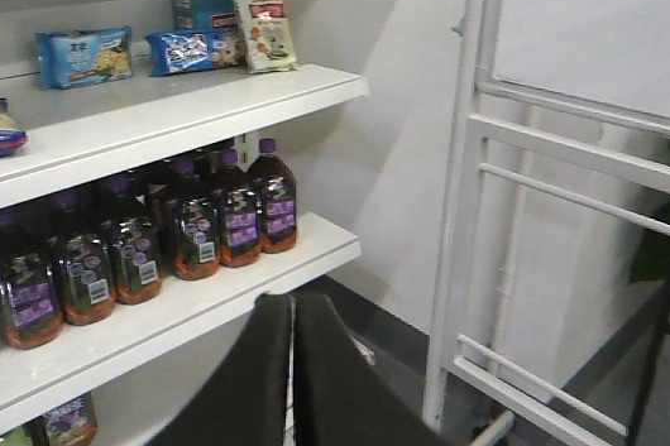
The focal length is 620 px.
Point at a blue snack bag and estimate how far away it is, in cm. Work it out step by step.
Location: (75, 58)
Edges: (39, 61), (130, 54)
Size in the image = sqrt((130 - 39)^2 + (61 - 54)^2) = 91 px
True size ≈ 14.3 cm
Depth = focal length * true size / size in the image = 620 * 14.3 / 91 = 97.4 cm
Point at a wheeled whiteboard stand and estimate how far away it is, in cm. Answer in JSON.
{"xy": [472, 345], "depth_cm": 89.7}
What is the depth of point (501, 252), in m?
1.148
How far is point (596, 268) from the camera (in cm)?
112.7
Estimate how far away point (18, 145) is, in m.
0.724
